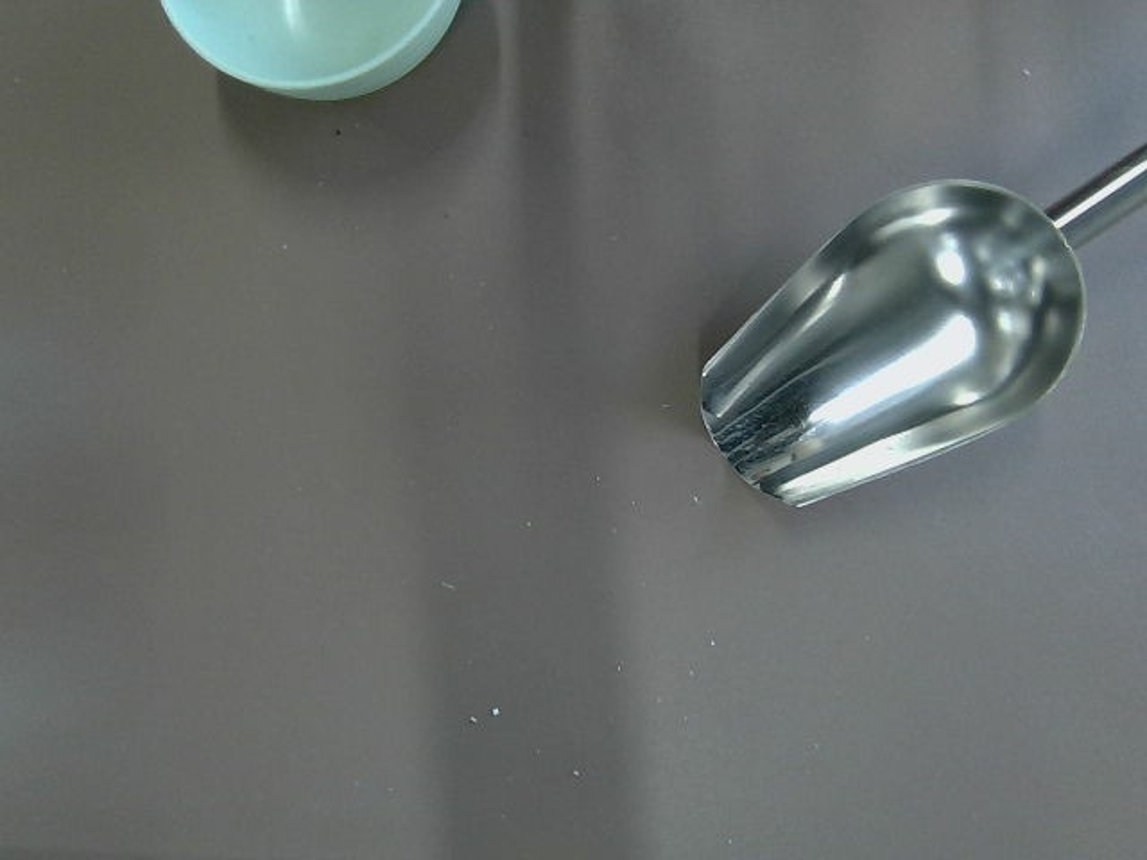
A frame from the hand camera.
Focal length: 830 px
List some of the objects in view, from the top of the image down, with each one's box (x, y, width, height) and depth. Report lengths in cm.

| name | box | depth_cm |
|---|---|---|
| light green bowl | [161, 0, 298, 100] | 37.7 |
| metal scoop | [701, 147, 446, 358] | 32.2 |

